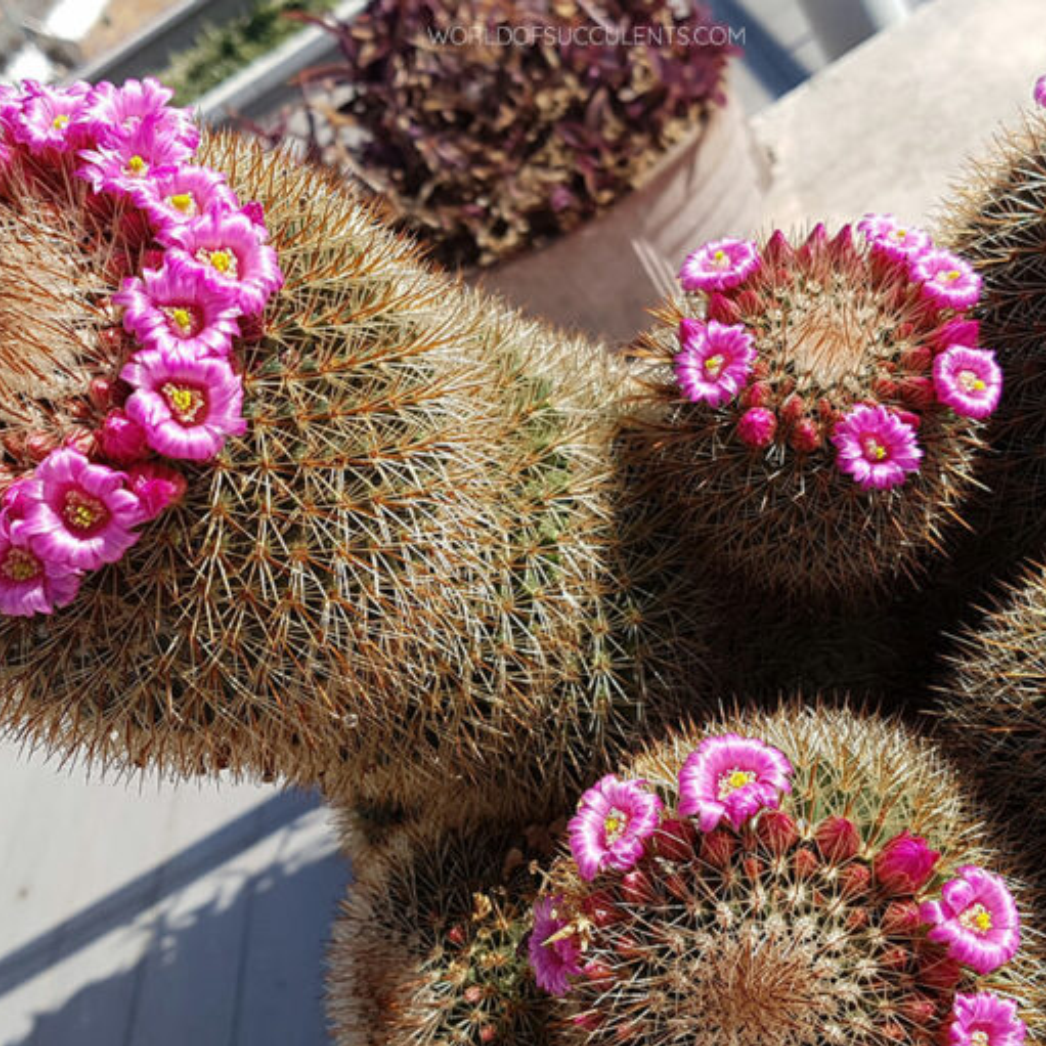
Tell me the distance from the viewpoint to the ring of pink flower at <758, 815>. Answer in cm. Leave out the unit.
25.3

How far are the cactus plant at <815, 408> and the pink flower at <78, 512> from each other, in cm? Leave out the unit.
12.3

I want the depth gap: how far behind the pink flower at <78, 512> is the cactus plant at <815, 408>, in cm? Leave out the unit.
3.8

